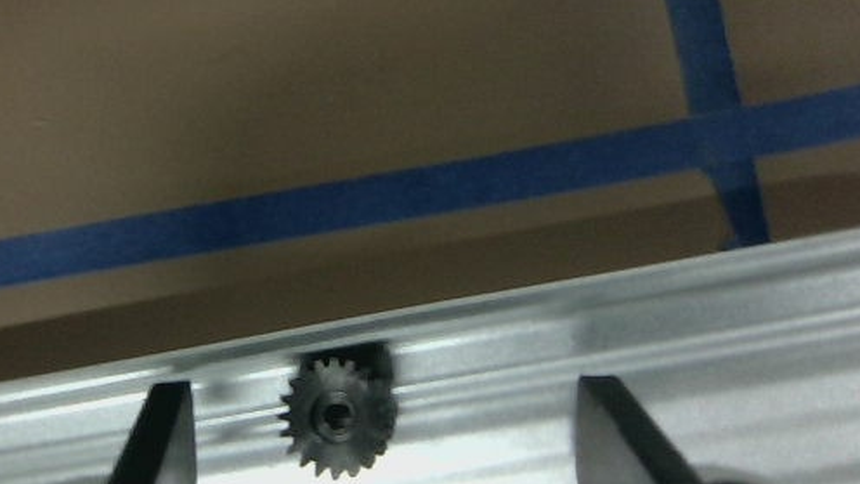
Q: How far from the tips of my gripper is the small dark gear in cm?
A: 1.3 cm
